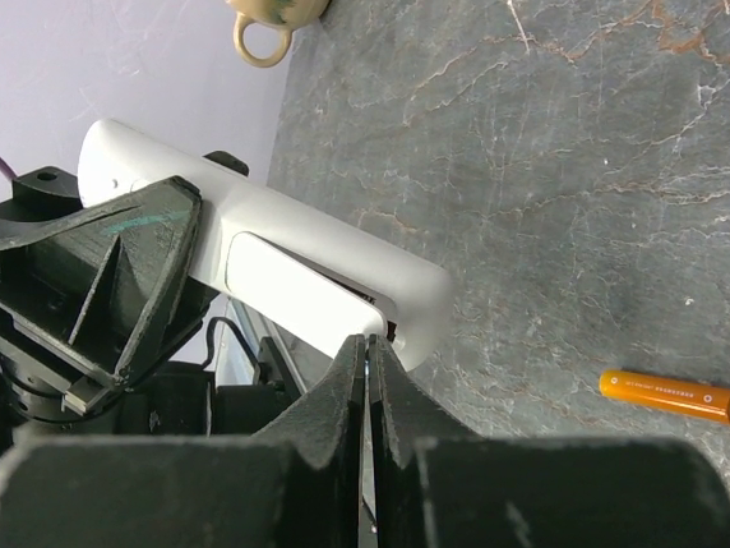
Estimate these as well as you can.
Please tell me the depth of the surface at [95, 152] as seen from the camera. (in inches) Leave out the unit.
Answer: 6.8
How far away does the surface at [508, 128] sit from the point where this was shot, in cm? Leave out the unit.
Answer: 24.3
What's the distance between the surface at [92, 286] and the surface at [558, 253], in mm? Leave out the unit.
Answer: 182
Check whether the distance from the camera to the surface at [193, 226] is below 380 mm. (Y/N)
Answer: Y
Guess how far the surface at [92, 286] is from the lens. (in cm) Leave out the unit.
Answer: 17.8
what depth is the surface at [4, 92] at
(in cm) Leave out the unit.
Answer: 53.6
